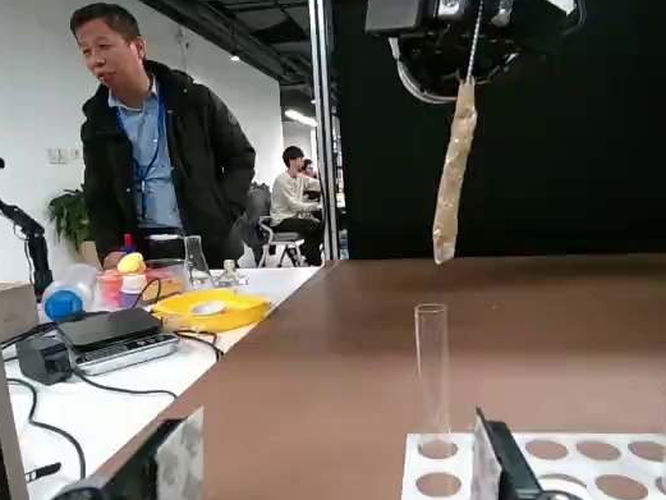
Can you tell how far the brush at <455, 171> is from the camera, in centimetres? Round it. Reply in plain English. The brush at <455, 171> lies at roughly 32 centimetres from the camera.
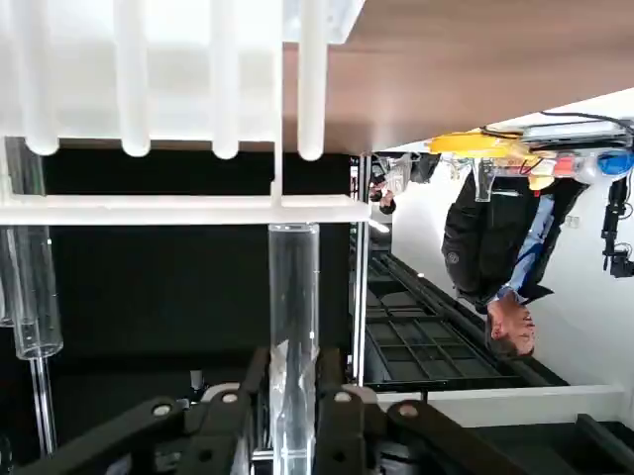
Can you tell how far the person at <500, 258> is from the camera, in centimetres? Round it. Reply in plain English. The person at <500, 258> lies at roughly 138 centimetres from the camera.
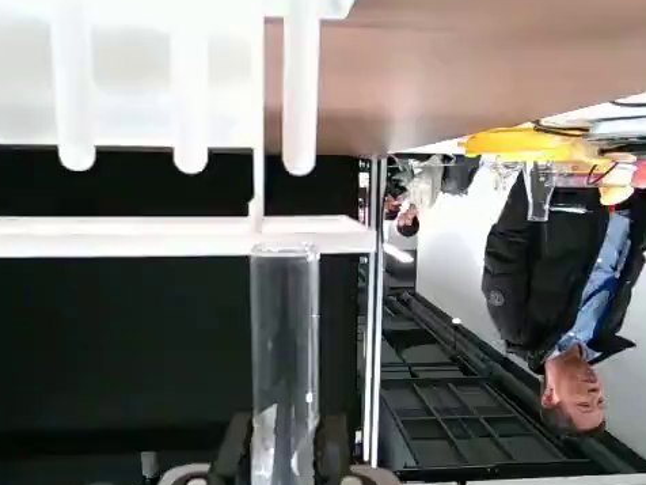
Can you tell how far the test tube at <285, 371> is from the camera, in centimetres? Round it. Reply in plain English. The test tube at <285, 371> lies at roughly 14 centimetres from the camera.
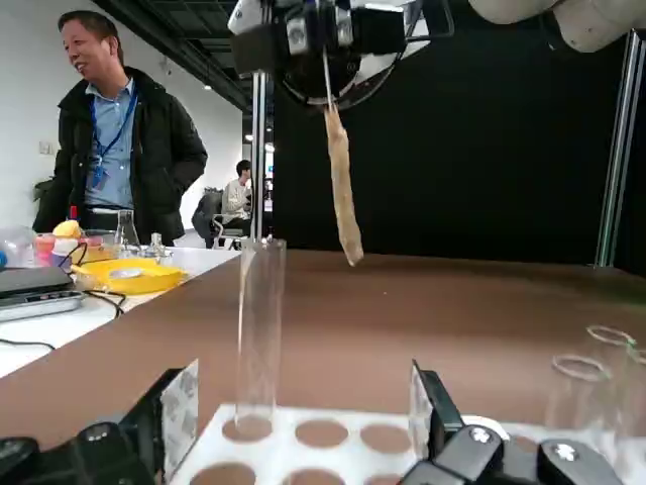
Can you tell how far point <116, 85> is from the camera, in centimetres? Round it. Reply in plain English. Point <116, 85> lies at roughly 128 centimetres from the camera.
